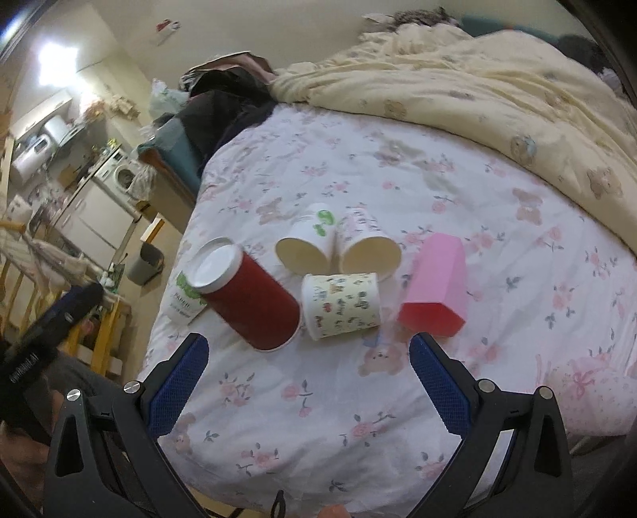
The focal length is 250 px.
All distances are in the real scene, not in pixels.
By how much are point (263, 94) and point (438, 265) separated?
3.846 feet

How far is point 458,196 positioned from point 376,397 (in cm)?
28.0

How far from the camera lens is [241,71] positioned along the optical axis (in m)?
0.91

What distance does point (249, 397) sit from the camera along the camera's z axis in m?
0.25

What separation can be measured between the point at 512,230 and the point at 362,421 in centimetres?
27.9

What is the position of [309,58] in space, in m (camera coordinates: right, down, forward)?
(0.009, -1.229, 1.079)

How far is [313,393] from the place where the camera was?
22.8 centimetres

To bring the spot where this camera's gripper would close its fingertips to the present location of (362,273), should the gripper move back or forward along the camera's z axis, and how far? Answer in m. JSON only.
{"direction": "forward", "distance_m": 0.110}

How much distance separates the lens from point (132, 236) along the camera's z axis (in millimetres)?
2139

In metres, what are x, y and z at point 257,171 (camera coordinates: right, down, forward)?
(-0.117, -0.214, 0.526)

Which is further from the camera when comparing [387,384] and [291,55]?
[291,55]

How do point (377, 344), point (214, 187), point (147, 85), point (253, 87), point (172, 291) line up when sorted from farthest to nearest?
1. point (147, 85)
2. point (253, 87)
3. point (214, 187)
4. point (172, 291)
5. point (377, 344)

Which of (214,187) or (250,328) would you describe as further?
(214,187)

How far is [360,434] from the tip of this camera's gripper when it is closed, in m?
0.12

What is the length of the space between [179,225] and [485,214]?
3.763ft

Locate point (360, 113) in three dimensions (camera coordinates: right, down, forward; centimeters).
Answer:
(13.0, -38.2, 52.4)

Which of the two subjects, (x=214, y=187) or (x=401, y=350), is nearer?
(x=401, y=350)

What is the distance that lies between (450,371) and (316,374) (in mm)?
189

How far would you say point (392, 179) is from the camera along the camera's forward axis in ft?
1.21

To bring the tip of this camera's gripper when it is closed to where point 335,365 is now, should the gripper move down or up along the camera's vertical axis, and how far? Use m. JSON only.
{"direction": "down", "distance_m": 0.068}

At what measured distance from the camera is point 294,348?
0.27 meters

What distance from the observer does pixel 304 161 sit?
490 millimetres

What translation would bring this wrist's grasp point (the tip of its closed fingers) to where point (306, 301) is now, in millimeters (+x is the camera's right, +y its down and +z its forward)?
(-3, -3, 97)

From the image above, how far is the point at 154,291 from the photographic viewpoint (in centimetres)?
133.1

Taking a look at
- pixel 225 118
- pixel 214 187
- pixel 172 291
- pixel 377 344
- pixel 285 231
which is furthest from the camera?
pixel 225 118

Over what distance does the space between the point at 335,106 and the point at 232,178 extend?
347 mm

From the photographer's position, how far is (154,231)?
1.80 m
